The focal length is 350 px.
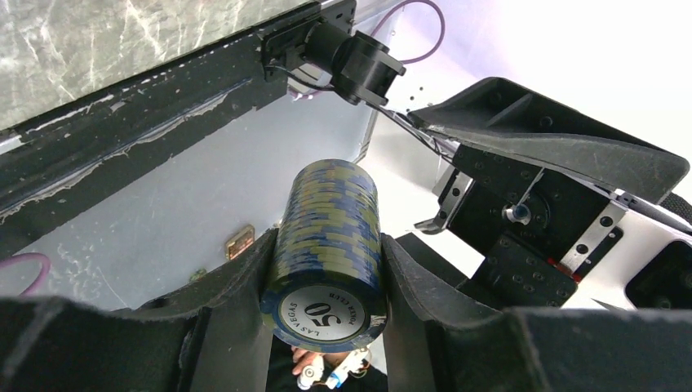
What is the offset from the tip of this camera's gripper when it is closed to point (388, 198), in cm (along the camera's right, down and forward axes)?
(14.9, -1.5, 100.3)

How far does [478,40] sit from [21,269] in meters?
0.759

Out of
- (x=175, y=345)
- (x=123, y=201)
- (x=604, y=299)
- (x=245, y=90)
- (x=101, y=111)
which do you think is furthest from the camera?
(x=245, y=90)

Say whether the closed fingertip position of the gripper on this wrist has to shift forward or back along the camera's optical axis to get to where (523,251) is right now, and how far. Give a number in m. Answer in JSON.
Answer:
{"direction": "forward", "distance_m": 0.060}

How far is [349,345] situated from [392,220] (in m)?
1.089

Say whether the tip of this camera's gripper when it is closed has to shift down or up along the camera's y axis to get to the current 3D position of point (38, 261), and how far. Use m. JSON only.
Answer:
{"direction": "down", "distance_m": 0.052}

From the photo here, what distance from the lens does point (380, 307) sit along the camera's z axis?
0.074m

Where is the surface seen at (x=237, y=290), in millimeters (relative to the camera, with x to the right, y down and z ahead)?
(-26, 22, 84)

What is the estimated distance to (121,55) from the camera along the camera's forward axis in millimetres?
325

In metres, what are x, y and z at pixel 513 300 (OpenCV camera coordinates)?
(0.105, 0.064, 0.217)

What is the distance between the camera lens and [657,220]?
19.2 centimetres

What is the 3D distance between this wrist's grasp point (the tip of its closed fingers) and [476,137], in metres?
0.079

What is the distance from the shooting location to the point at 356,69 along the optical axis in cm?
46.8

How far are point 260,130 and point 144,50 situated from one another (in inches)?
9.62

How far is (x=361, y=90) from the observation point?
475 mm

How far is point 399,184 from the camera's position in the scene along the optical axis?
109.2cm

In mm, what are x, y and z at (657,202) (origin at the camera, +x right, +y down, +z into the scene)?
(142, 2, 158)

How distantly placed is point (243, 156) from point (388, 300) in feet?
1.773

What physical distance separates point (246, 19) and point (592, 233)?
41.2 centimetres

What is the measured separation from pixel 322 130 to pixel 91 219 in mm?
471

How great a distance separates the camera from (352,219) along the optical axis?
0.120 metres

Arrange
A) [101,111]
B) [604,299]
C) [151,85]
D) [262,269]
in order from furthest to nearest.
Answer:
[151,85] > [101,111] > [604,299] > [262,269]

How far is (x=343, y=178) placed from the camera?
0.459 ft

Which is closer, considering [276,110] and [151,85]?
[151,85]

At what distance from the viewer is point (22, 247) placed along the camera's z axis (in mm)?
356

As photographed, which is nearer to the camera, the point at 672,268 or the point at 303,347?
the point at 303,347

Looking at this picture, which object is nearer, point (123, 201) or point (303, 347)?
point (303, 347)
